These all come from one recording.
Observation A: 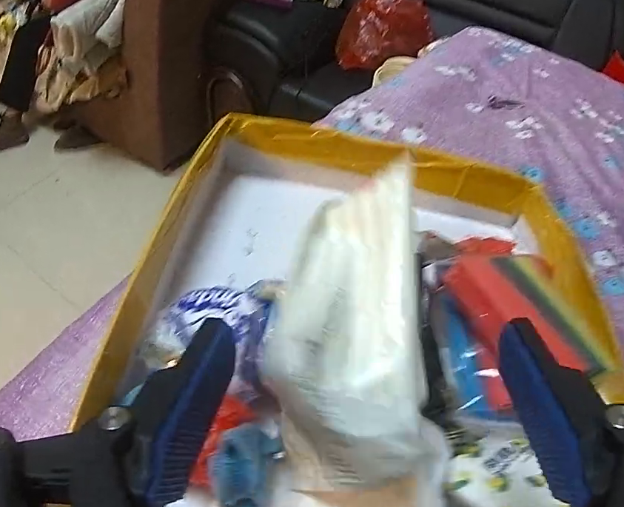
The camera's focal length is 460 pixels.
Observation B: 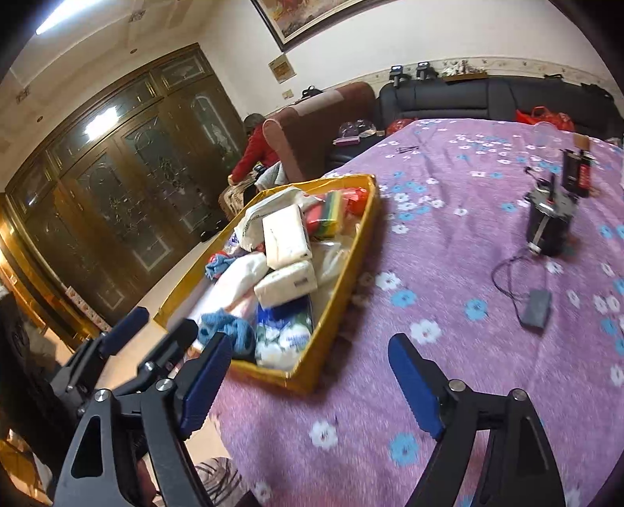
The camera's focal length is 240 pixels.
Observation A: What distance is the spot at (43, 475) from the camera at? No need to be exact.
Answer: The image puts the spot at (43, 475) at a depth of 3 in.
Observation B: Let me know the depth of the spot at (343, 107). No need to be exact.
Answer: The camera sees the spot at (343, 107) at a depth of 58 in.
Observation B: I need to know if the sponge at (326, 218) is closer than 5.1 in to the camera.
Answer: No
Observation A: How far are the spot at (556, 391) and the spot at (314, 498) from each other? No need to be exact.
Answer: The direct distance between the spot at (556, 391) and the spot at (314, 498) works out to 4 in.
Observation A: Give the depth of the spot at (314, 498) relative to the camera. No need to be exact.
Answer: The range from the camera to the spot at (314, 498) is 5 in.
